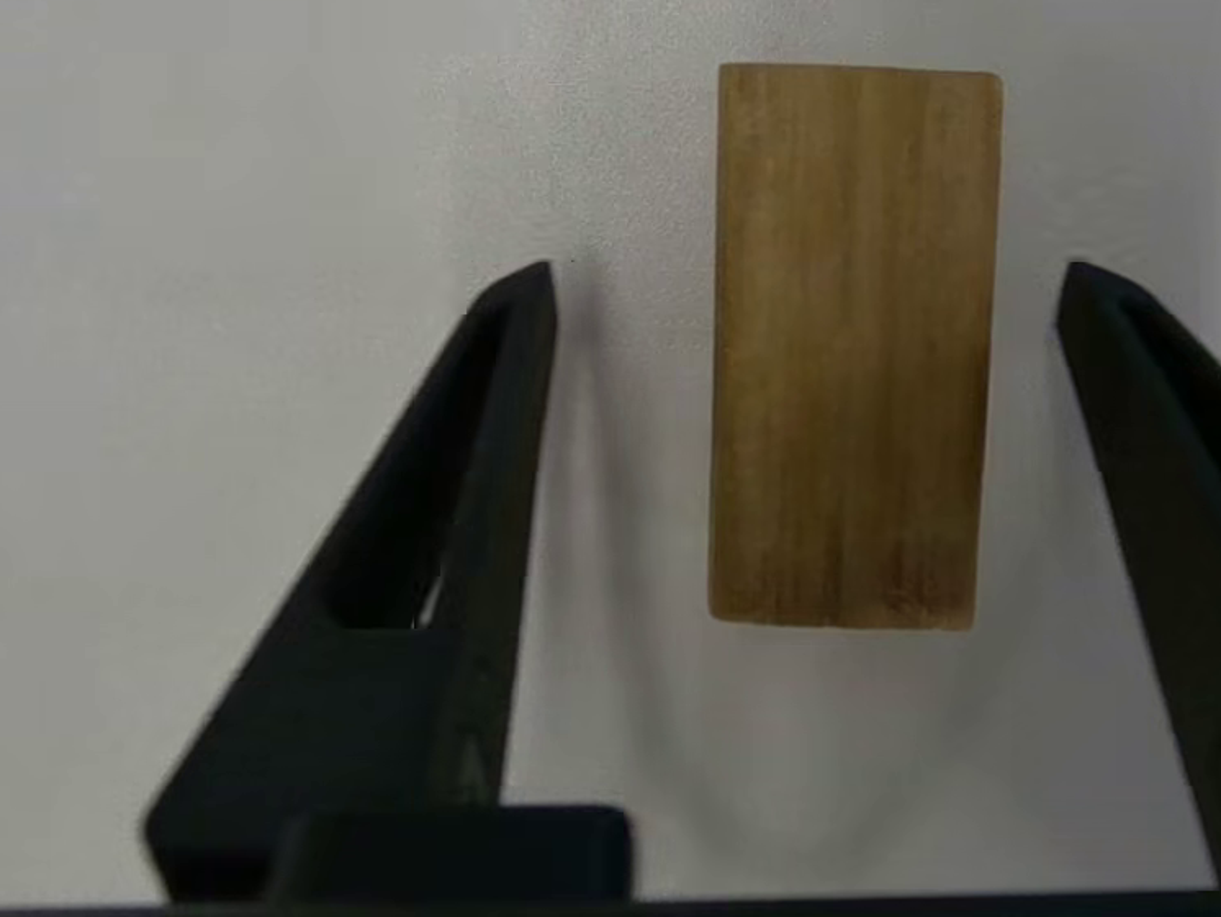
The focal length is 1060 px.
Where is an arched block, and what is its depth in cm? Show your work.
Location: (850, 344)
Edges: (841, 627), (862, 67)
Apparent size = √((862 − 841)² + (627 − 67)²) = 560 px
True size ≈ 5.6 cm
Distance from the camera = focal length × true size ÷ apparent size = 1060 × 5.6 ÷ 560 = 10.6 cm
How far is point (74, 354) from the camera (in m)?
0.137
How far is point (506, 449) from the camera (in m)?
0.097
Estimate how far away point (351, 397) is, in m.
0.137
